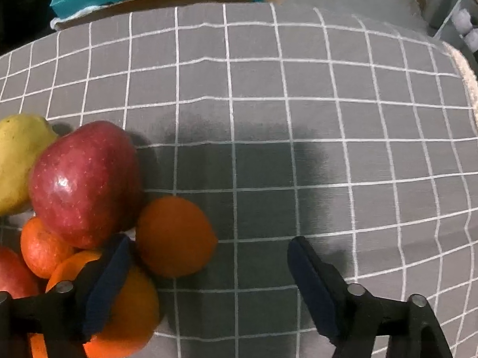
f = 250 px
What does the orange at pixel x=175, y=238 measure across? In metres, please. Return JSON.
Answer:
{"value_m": 0.040}
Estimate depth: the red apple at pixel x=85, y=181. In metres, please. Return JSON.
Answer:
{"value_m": 0.100}
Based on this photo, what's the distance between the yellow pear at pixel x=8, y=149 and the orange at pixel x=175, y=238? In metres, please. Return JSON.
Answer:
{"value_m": 0.116}
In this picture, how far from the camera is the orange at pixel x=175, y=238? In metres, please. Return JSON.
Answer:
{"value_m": 0.117}
